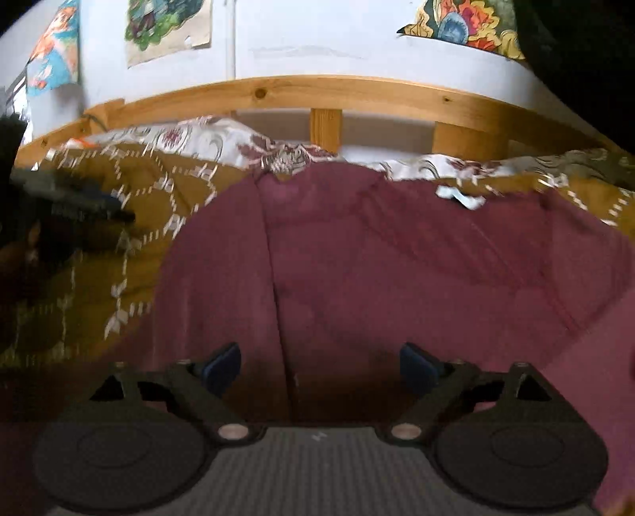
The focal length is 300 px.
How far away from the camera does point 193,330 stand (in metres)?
0.210

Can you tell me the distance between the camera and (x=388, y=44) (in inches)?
13.81

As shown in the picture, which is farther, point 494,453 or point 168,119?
point 168,119

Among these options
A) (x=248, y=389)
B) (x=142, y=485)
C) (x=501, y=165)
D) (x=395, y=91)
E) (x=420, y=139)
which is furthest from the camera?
(x=420, y=139)

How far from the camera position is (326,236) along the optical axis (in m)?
0.260

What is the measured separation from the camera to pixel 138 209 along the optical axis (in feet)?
1.026

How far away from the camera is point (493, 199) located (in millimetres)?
241

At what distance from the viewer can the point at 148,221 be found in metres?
0.312

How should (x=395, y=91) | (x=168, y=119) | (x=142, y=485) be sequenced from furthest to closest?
(x=168, y=119), (x=395, y=91), (x=142, y=485)

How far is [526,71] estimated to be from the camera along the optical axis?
0.300 meters

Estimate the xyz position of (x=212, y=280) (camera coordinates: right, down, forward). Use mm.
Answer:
(-94, 3, 241)

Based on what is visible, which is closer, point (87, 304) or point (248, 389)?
point (248, 389)

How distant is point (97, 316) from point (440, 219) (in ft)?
1.107

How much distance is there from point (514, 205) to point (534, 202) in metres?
0.022

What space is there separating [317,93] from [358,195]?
213mm

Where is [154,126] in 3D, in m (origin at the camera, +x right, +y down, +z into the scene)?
(-0.287, -0.258, 0.400)

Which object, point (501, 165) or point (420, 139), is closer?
point (501, 165)

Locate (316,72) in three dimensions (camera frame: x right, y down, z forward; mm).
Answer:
(-7, -338, 405)

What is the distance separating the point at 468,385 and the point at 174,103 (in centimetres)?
59.1

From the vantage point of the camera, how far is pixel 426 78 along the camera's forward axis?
36.6cm

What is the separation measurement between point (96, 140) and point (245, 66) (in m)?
0.298

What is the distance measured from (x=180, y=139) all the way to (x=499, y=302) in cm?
47.3

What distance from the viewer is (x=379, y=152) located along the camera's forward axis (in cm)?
42.6
